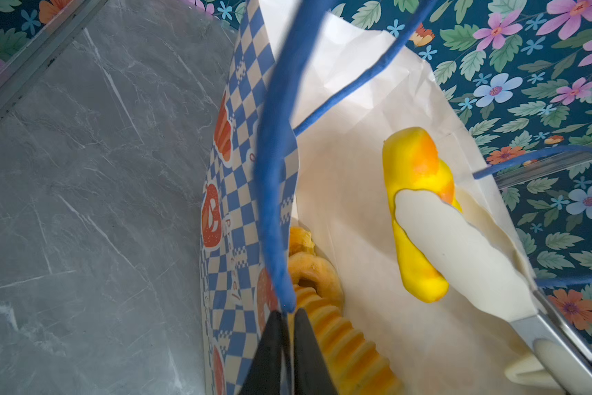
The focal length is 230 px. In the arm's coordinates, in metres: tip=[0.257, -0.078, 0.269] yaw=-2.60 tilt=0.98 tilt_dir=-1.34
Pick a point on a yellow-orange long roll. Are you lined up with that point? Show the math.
Yellow-orange long roll: pixel (415, 182)
Spot straight below the gripper: (258, 320)
Error right in the image ≈ 0.082 m
Error up in the image ≈ 0.072 m
Image right, in the arm's axes = (cos(yaw), sin(yaw)) = (cos(-2.60), sin(-2.60)) = (-0.857, -0.516)
Image up, in the arm's axes = (-sin(yaw), cos(yaw)) = (0.516, -0.857)
Move = error right × image right + error up × image up = 0.082 × (-0.857, -0.516) + 0.072 × (0.516, -0.857) = (-0.033, -0.104) m
Target = tip + move = (0.257, -0.078) + (-0.033, -0.104) = (0.224, -0.182) m
Length of the move = √((-0.033)² + (-0.104)²) = 0.109 m
Lined up (within 0.02 m)? 0.109 ≥ 0.02, so no
